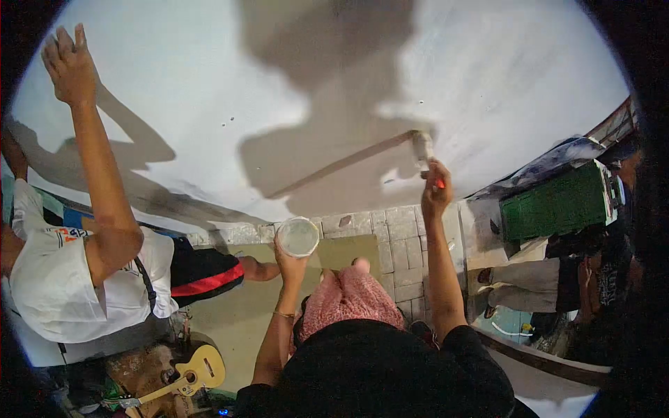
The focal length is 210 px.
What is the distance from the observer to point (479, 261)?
139.2 centimetres

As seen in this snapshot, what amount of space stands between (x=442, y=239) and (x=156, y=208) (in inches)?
53.42

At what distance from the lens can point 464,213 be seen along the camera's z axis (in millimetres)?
1467

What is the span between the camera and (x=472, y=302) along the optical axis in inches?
52.73

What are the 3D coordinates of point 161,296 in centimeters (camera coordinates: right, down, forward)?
(-43.8, 23.4, 42.8)

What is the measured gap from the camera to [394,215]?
140.2 cm

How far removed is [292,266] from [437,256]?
318 millimetres

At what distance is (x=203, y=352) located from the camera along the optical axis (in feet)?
3.597

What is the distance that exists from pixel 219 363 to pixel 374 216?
5.200 feet

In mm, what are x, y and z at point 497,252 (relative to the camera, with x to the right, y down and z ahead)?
(1538, 366, 1395)

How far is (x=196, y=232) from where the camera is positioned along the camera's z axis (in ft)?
4.826

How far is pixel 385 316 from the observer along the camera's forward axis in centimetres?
44.7

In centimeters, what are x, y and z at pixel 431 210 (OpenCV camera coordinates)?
(22.5, -0.2, 40.3)

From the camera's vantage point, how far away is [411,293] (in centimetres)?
131.2

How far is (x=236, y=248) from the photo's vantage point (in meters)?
1.448

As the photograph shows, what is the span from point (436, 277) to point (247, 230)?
1310mm
